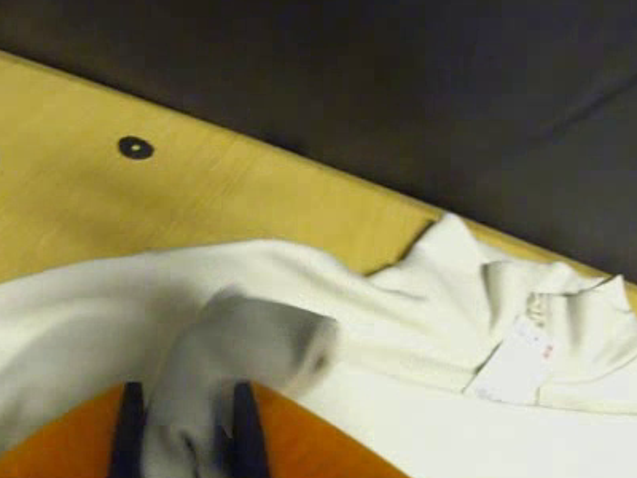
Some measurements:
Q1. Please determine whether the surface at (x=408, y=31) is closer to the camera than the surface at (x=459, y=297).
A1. Yes

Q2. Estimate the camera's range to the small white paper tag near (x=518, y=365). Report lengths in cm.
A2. 27.6 centimeters

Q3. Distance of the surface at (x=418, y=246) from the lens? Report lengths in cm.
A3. 33.2 centimeters

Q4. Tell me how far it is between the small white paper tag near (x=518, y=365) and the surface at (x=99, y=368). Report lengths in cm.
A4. 22.6 centimeters

